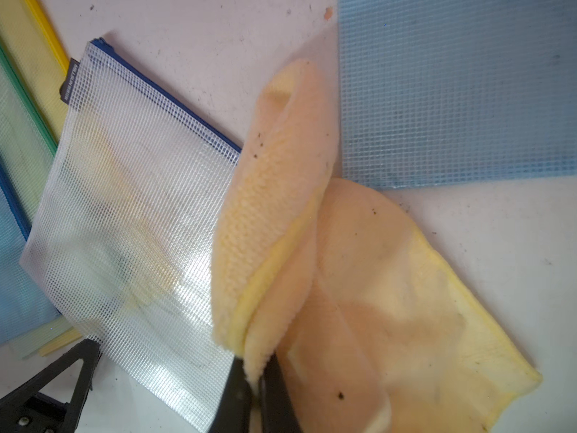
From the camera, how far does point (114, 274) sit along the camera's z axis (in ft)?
0.742

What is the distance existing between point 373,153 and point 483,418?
188 mm

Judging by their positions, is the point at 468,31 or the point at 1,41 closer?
the point at 468,31

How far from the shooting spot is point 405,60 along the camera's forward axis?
16.3 centimetres

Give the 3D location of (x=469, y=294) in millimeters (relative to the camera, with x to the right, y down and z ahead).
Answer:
(116, 47, 171)

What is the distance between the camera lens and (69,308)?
0.244 meters

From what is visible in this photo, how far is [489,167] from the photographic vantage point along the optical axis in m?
0.165

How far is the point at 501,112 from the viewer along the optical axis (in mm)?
160

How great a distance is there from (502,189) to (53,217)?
0.384 meters

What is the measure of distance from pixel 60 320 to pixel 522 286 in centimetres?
42.2

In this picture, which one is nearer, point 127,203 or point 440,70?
point 440,70

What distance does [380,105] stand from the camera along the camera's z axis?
0.555 feet

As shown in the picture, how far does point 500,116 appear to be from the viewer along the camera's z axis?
0.526ft

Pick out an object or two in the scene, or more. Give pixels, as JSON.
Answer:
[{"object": "yellow cloth", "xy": [375, 280]}]

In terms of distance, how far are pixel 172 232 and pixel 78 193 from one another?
0.110 meters

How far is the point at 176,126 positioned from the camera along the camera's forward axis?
194mm

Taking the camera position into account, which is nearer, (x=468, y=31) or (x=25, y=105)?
(x=468, y=31)

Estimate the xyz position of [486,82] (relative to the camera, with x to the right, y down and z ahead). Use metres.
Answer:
(0.117, -0.075, 0.159)
